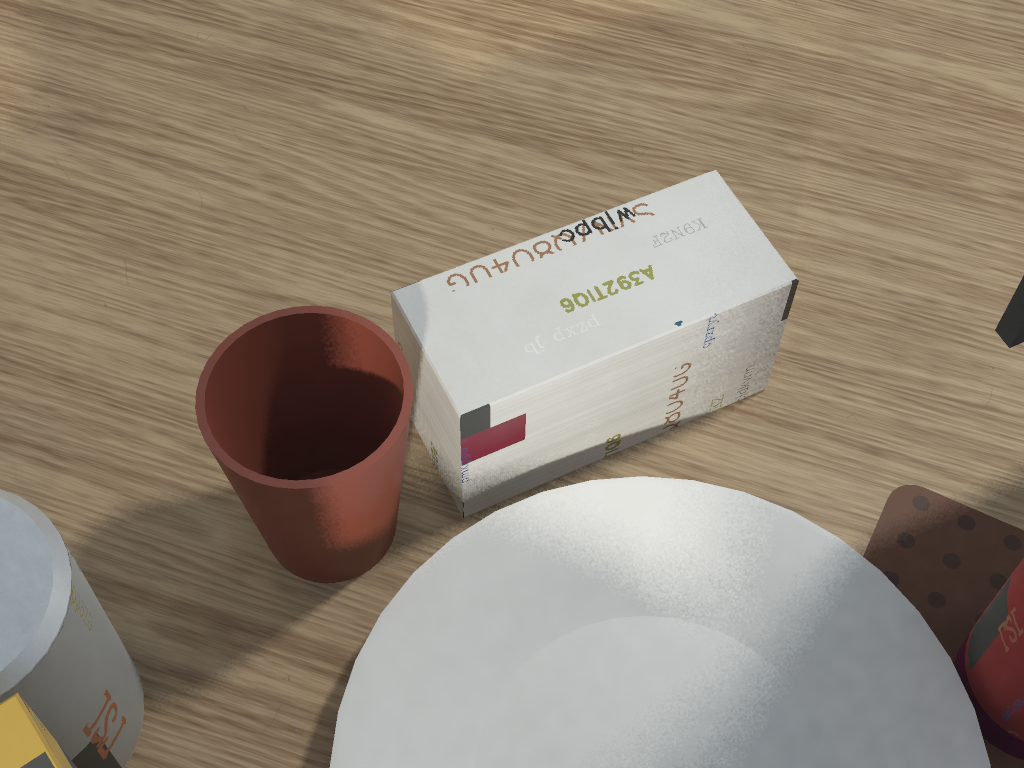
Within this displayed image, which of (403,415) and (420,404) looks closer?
(403,415)

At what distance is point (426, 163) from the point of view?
24.92 inches

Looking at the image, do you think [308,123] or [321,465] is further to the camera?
[308,123]

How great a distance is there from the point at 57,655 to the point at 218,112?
32.2cm

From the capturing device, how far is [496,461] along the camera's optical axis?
51.0 cm

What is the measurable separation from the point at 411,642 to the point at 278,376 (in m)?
0.104

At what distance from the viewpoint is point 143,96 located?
653mm

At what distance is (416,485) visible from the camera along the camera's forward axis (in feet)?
1.781

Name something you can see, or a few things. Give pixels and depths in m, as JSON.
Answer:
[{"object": "cup", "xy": [308, 427], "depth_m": 0.520}]

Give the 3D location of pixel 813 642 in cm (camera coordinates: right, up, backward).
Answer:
(10.8, -9.2, -49.9)

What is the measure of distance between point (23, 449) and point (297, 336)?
14.2 centimetres

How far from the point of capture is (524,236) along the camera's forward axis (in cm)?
61.1

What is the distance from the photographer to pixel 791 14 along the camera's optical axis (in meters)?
0.689

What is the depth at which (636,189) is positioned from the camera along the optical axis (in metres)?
0.626

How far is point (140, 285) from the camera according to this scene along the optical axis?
0.594m

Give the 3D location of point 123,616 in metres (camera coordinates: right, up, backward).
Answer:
(-0.142, -0.085, -0.512)

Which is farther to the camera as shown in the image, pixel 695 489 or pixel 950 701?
pixel 695 489

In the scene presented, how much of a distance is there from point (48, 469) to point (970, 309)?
1.258 ft
